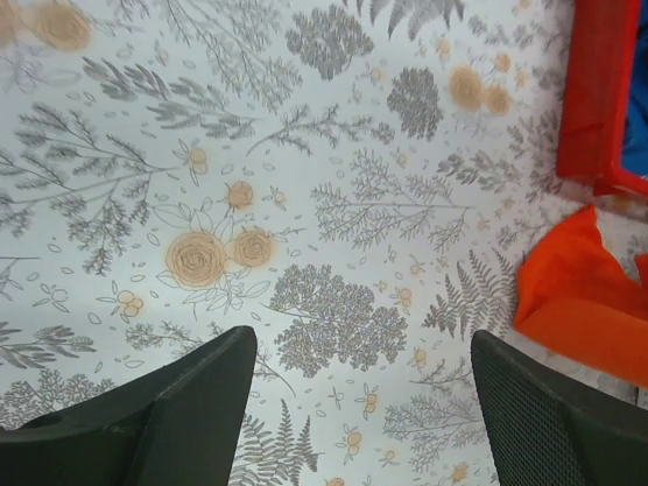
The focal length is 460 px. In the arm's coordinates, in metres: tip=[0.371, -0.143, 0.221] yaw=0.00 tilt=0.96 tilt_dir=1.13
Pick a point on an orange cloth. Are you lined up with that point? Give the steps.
Orange cloth: at (591, 303)
Going straight down, the gripper lands at: (214, 298)
Gap right in the picture ≈ 0.327 m
Gap up in the picture ≈ -0.012 m
Picture right, in the arm's axes = (cos(yaw), sin(yaw)) = (cos(0.00), sin(0.00)) = (1.000, 0.000)
Picture up, in the arm's axes = (-sin(yaw), cos(yaw)) = (0.000, 1.000)
Move = gap right · picture right + gap up · picture up = 0.327 · (1.000, 0.000) + (-0.012) · (0.000, 1.000) = (0.327, -0.012) m
New position = tip + move = (0.371, -0.143) + (0.327, -0.012) = (0.698, -0.155) m
Distance to move = √(0.327² + (-0.012)²) = 0.327 m
Lined up (within 0.02 m)? 0.327 ≥ 0.02, so no
